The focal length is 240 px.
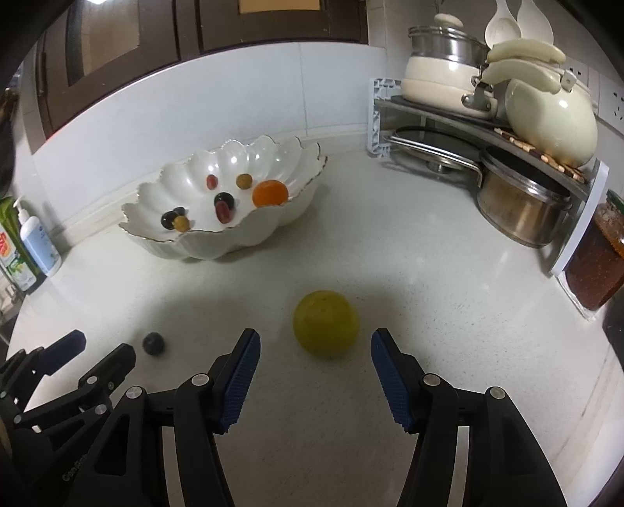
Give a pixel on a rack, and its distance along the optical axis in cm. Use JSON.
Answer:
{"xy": [465, 121], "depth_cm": 23.7}

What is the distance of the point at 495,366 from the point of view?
14.8cm

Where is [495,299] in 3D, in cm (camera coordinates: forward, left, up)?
(19.5, -18.4, -3.2)

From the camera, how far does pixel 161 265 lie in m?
0.259

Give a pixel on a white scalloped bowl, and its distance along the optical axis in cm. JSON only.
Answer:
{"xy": [250, 238], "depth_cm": 22.0}

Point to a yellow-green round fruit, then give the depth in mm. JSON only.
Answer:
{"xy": [326, 323], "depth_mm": 151}

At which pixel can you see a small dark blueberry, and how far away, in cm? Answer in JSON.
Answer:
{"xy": [153, 343], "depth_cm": 17.0}

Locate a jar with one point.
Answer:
[601, 257]

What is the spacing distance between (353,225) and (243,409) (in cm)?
22.9

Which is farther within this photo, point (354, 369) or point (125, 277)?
point (125, 277)

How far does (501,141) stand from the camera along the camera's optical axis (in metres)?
0.195

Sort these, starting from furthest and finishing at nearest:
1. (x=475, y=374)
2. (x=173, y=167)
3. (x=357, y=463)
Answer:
(x=173, y=167) → (x=475, y=374) → (x=357, y=463)

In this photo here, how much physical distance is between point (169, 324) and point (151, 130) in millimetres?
349

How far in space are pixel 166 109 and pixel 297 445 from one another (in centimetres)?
48.9

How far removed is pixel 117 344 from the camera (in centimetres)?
17.9

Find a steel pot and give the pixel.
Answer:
(523, 207)

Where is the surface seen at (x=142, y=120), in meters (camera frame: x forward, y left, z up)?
(0.279, 0.303, 0.258)

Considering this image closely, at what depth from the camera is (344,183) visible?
367 mm

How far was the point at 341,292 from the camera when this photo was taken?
21.7 cm

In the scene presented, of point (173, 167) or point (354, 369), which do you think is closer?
point (354, 369)

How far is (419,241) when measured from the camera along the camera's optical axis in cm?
26.0

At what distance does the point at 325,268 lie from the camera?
239 millimetres

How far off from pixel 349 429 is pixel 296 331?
0.079 m
